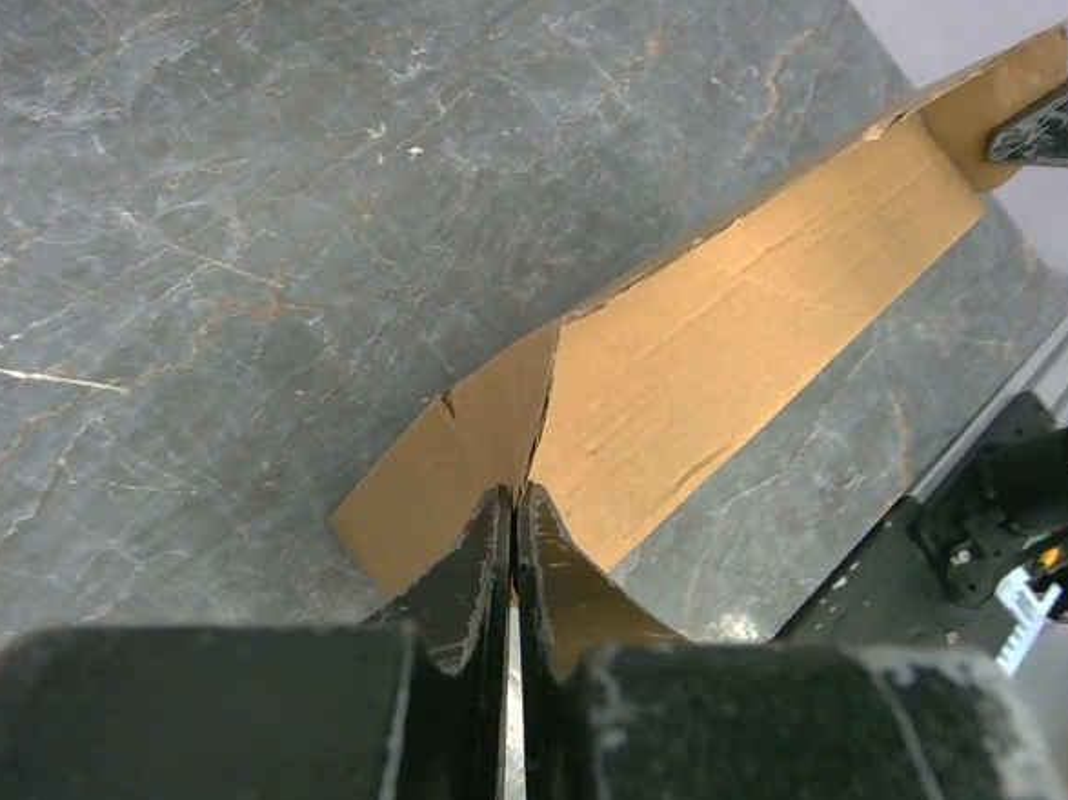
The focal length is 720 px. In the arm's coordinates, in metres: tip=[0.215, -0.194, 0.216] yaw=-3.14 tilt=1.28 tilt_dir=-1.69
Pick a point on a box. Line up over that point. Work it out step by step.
Box: at (619, 404)
Going straight down, the gripper lands at: (355, 602)
Offset right in the image ≈ 0.038 m
Offset up in the image ≈ 0.034 m
Image right, in the arm's axes = (cos(yaw), sin(yaw)) = (cos(-3.14), sin(-3.14)) = (-1.000, -0.002)
Image up, in the arm's axes = (-sin(yaw), cos(yaw)) = (0.002, -1.000)
Move = offset right × image right + offset up × image up = 0.038 × (-1.000, -0.002) + 0.034 × (0.002, -1.000) = (-0.038, -0.034) m
Target = tip + move = (0.215, -0.194) + (-0.038, -0.034) = (0.177, -0.228) m
Distance to move = √((-0.038)² + (-0.034)²) = 0.051 m
Lined up before moving (within 0.02 m)? 0.051 ≥ 0.02, so no
